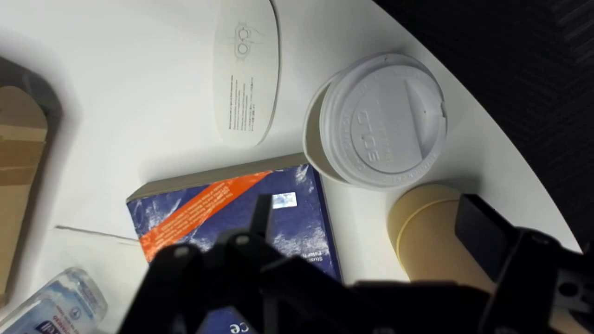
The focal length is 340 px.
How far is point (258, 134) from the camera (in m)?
0.346
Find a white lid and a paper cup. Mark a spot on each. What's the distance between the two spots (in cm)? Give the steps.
White lid: at (385, 123), depth ≈ 21.4 cm
Paper cup: at (314, 132), depth ≈ 23.4 cm
Offset across the image ≈ 4.4 cm
Depth offset = 23.4 - 21.4 = 2.0 cm
Straight-line distance = sqrt(offset across the image^2 + depth offset^2) = sqrt(4.4^2 + 2.0^2) = 4.8 cm
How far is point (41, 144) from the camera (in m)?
0.318
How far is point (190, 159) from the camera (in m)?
0.356
